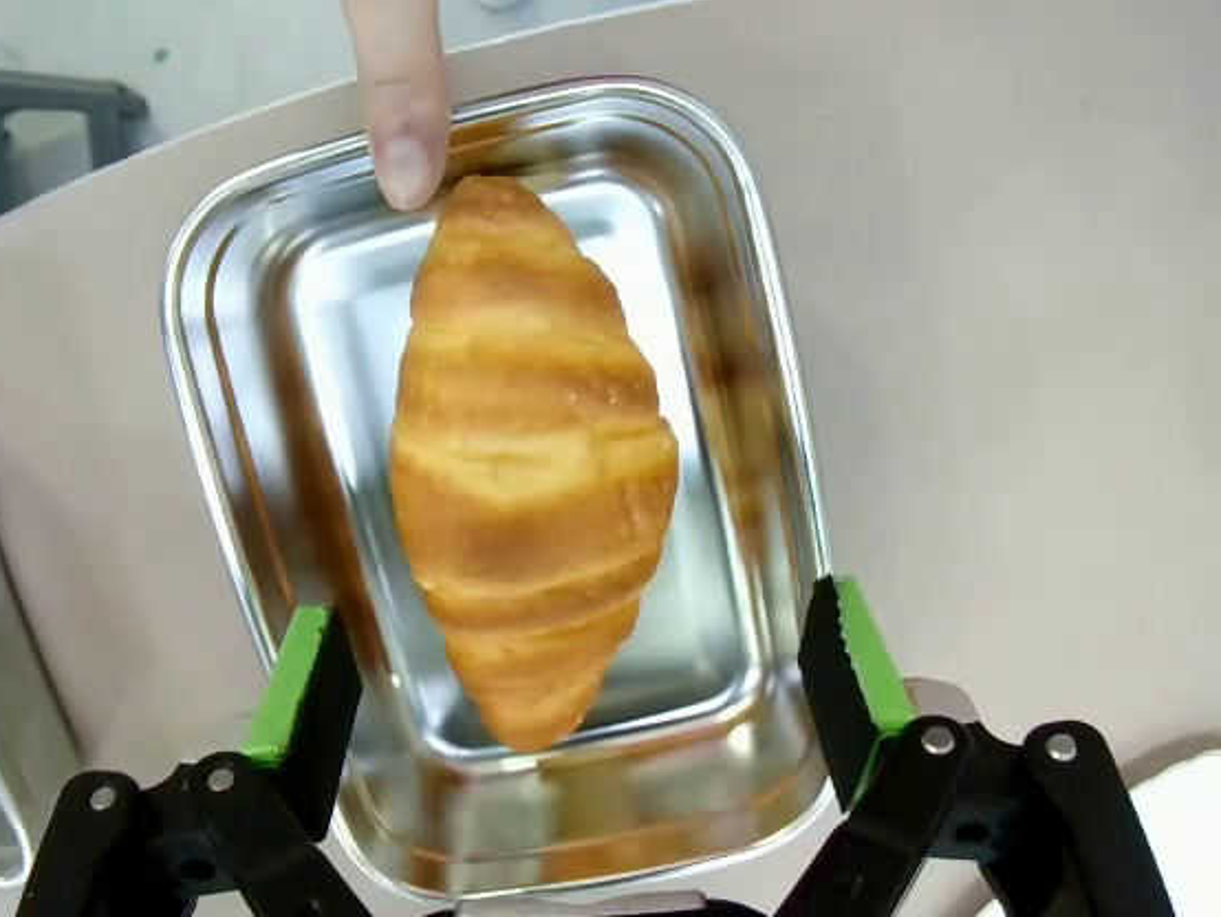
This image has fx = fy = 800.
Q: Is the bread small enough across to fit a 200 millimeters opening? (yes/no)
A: yes
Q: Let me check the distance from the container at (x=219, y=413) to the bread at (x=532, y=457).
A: about 72 millimeters
